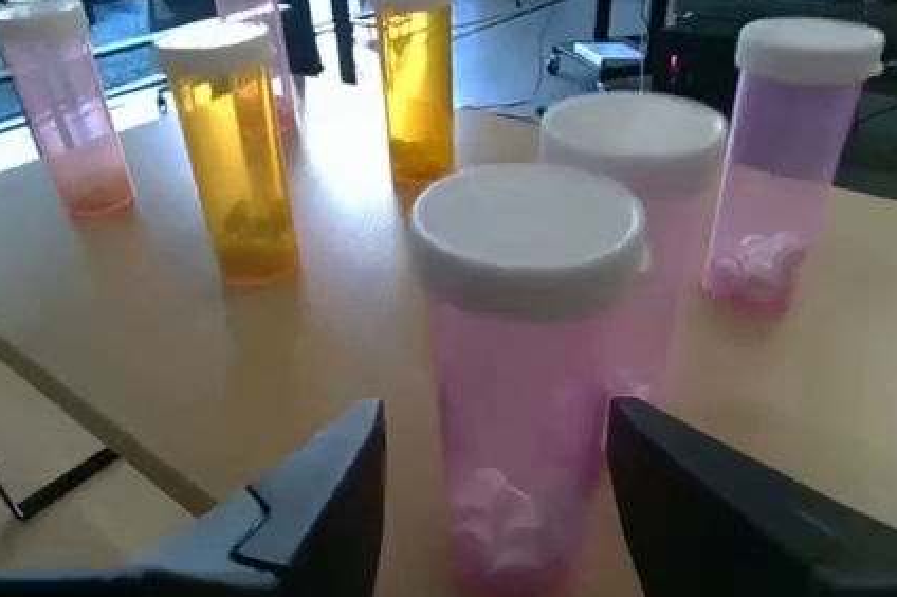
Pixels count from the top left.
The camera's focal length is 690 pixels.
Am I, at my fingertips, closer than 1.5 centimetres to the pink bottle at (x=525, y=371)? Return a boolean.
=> false
